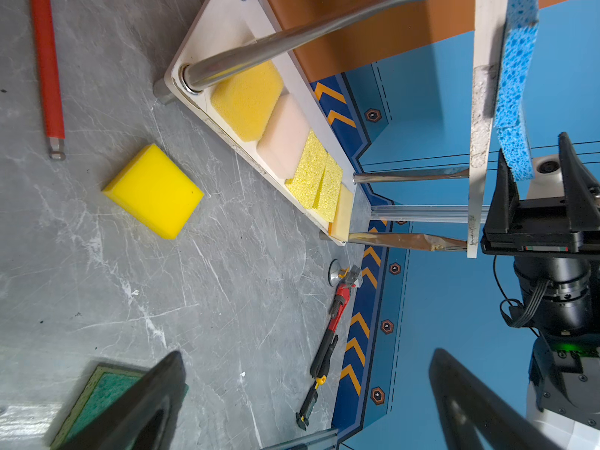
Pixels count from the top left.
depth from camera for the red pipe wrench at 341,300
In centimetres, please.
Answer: Roughly 74.6 centimetres
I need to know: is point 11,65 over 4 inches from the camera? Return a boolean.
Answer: True
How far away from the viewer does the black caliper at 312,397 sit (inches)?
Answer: Roughly 25.3 inches
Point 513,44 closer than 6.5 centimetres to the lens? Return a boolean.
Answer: False
